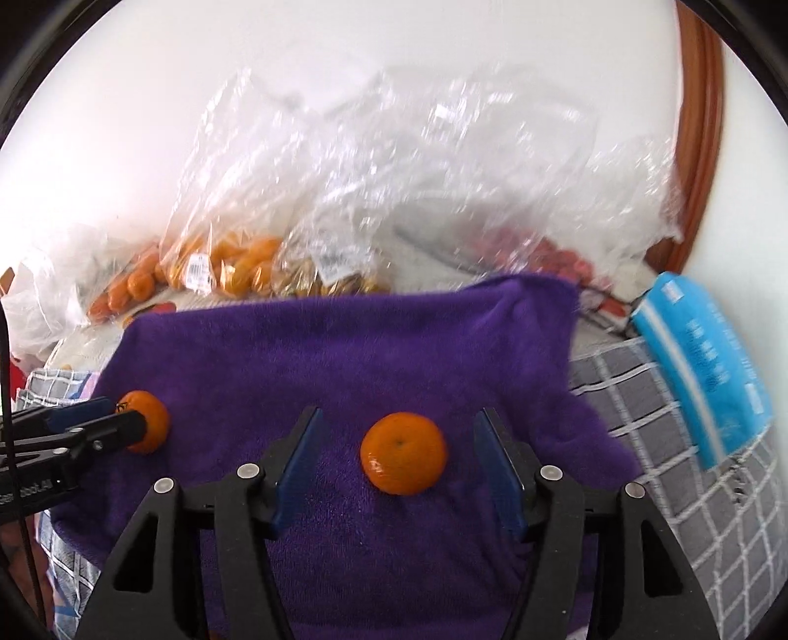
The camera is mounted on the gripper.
Input: Quick check: width of the larger orange near 403,450 in mm?
Output: 41
